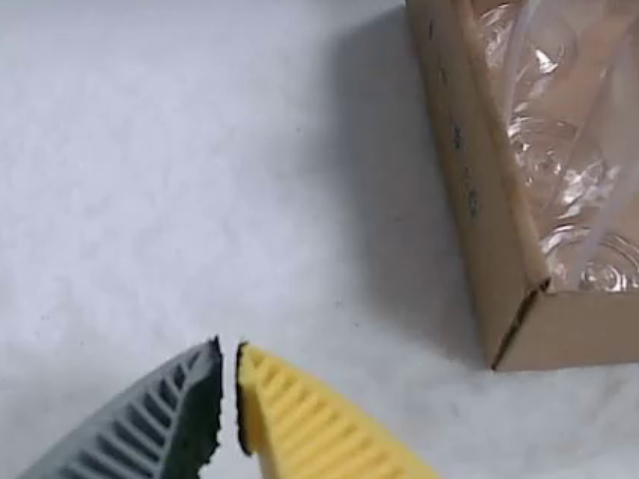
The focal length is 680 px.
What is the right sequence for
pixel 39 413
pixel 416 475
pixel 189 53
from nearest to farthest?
pixel 416 475
pixel 39 413
pixel 189 53

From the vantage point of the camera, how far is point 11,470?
0.654ft

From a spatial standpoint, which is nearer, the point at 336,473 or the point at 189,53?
the point at 336,473

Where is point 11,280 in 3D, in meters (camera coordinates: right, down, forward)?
(-0.110, 0.015, 0.236)

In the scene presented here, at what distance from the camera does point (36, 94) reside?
284 mm

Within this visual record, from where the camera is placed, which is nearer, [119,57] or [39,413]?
[39,413]

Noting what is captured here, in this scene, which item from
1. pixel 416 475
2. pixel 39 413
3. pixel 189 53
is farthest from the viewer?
pixel 189 53

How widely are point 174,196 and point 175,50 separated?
8.0 centimetres

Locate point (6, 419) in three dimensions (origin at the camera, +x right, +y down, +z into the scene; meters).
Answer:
(-0.098, 0.057, 0.209)

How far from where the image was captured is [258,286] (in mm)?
230

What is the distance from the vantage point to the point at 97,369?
8.42 inches

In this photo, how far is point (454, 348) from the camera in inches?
8.69

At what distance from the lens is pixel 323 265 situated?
23.5 centimetres

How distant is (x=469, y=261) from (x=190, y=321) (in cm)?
9.4

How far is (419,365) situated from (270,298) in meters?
0.052

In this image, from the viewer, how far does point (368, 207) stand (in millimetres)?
246

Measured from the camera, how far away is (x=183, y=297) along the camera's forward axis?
22.7cm

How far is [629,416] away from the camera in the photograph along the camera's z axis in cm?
21.0

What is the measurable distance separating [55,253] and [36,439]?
6.8 cm

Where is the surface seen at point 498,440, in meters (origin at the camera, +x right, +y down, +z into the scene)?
(0.052, 0.059, 0.207)

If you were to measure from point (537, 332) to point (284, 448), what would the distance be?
4.30 inches

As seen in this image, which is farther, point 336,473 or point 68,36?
point 68,36

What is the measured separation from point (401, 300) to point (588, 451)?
6.9 cm
